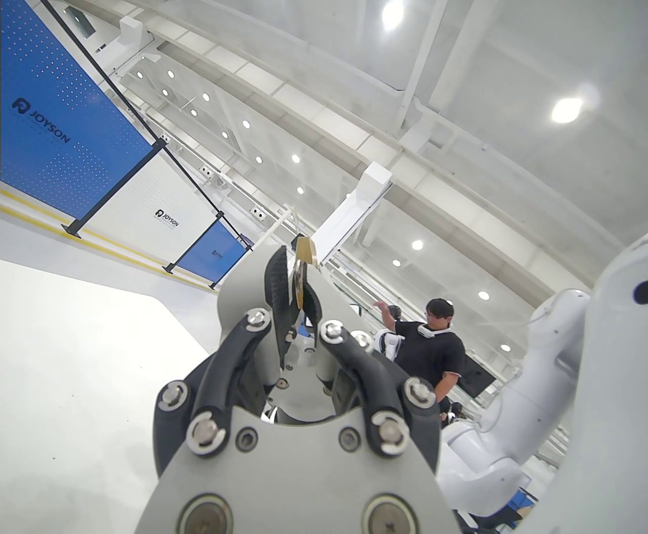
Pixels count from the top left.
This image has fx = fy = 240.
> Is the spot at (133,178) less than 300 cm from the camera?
Yes
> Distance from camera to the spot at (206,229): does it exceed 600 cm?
No
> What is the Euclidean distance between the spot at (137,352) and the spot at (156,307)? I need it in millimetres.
~230 mm
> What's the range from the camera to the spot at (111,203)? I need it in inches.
~84.1 in
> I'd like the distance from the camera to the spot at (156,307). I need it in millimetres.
~635 mm
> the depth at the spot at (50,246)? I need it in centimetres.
~154.8 cm
